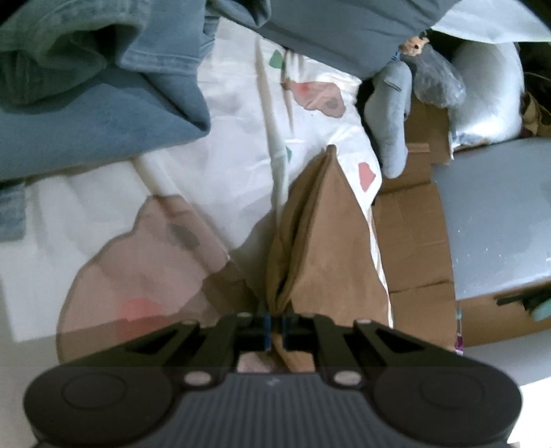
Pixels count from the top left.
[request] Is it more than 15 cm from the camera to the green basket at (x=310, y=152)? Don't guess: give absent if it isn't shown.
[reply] absent
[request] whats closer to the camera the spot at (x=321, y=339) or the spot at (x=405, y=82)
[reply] The spot at (x=321, y=339).
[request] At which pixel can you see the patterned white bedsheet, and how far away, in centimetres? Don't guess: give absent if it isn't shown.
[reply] (x=241, y=138), 23.6 cm
